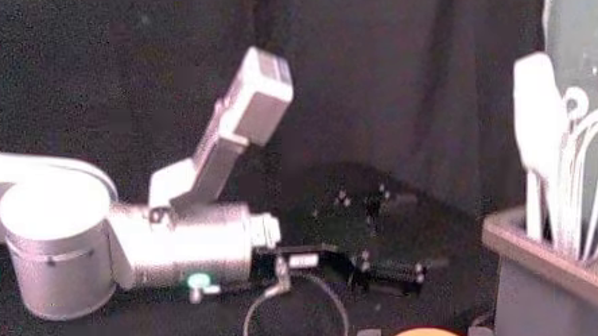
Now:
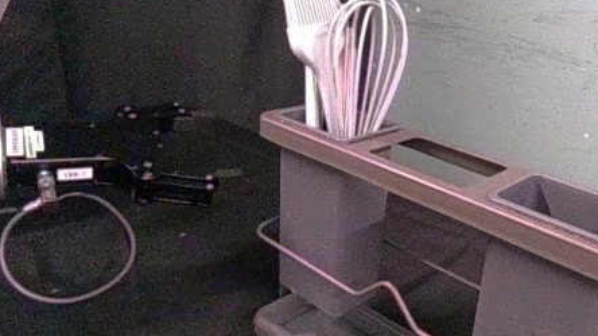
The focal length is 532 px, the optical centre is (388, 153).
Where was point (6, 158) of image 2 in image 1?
[252, 248]
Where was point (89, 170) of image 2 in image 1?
[314, 257]
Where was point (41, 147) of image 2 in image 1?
[277, 236]
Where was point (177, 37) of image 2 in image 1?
[358, 101]
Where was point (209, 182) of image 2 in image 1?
[419, 273]
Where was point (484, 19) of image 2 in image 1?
out of view
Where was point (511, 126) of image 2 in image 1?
out of view
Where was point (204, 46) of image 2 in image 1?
[381, 109]
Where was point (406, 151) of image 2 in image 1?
out of view
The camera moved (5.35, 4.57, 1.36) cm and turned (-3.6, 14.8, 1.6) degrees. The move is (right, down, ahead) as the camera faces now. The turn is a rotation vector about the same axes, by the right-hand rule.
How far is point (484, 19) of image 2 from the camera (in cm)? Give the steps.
In image 1: out of view, so can't triangulate
Depth ≈ 85.6 cm
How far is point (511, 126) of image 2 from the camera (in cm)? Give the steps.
In image 1: out of view, so can't triangulate
Depth ≈ 87.1 cm
